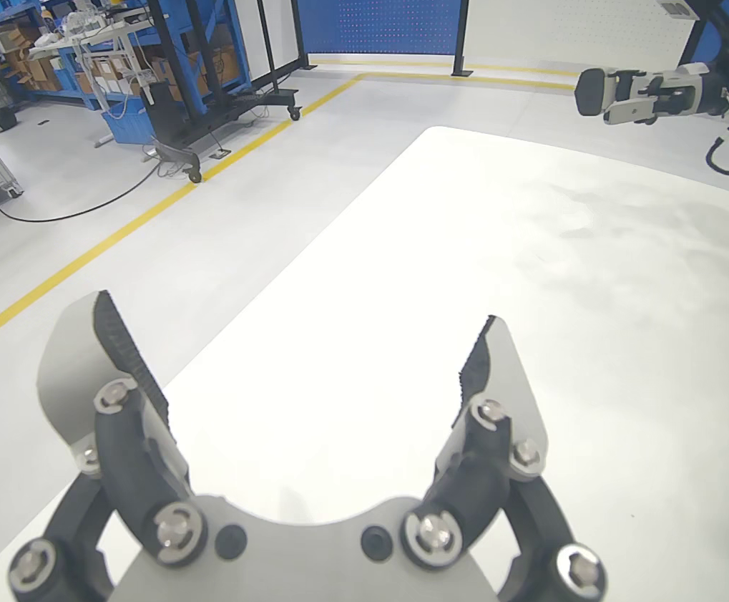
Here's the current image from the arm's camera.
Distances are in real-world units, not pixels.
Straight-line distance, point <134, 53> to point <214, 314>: 192.4 centimetres.
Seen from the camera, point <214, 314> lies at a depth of 119.9 centimetres.
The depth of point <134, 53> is 184.8 centimetres.
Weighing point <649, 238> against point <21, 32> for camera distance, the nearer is point <649, 238>.
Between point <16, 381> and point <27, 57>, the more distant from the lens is point <27, 57>.
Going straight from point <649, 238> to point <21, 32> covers 558.2 centimetres.
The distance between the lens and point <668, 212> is 56.5 centimetres.
